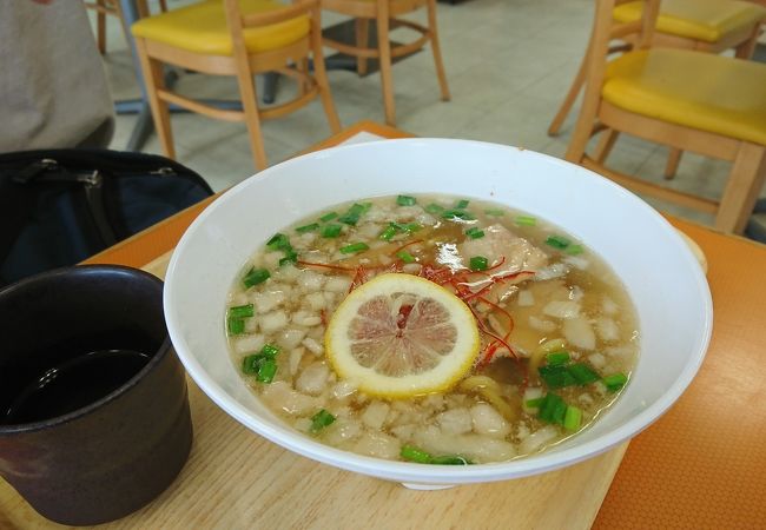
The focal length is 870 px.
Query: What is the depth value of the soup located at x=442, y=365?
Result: It's about 313 mm away.
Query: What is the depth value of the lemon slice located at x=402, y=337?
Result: It's about 323 mm away.
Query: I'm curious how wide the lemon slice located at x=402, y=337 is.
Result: Somewhere near 57 mm.
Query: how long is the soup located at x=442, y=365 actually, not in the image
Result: Around 158 mm long.
